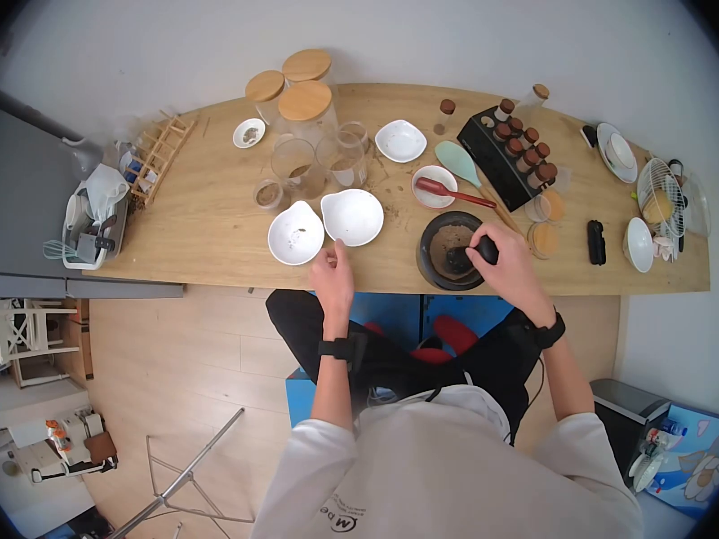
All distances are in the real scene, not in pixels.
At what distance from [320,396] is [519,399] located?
1.491 ft

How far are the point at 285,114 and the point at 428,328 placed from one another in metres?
0.893

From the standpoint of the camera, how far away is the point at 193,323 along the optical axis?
4.329 ft

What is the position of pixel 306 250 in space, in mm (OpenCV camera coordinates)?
(-107, -39, 551)

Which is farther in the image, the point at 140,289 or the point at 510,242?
the point at 140,289

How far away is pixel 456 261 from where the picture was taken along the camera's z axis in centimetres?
43.5

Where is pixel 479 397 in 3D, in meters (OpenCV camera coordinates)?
(0.242, 0.256, 0.474)

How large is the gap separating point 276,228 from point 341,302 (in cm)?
21.9

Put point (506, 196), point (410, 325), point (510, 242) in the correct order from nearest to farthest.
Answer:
point (510, 242) < point (506, 196) < point (410, 325)

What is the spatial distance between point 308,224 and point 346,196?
0.098m

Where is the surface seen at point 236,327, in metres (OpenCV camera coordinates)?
(-0.629, 0.297, 1.287)

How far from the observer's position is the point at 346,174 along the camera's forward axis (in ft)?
1.578

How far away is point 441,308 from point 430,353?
0.410 meters

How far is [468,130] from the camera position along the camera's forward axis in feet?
1.635

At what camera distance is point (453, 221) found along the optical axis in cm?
45.5

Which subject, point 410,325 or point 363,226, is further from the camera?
point 410,325

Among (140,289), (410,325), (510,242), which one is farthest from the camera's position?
(140,289)

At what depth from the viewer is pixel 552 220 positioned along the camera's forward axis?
49.8 centimetres

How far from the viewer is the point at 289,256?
1.799ft

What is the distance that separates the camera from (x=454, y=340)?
792mm

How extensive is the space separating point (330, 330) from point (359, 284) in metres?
0.148

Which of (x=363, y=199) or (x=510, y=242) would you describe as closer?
(x=510, y=242)

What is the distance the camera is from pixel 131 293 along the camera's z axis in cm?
123.3
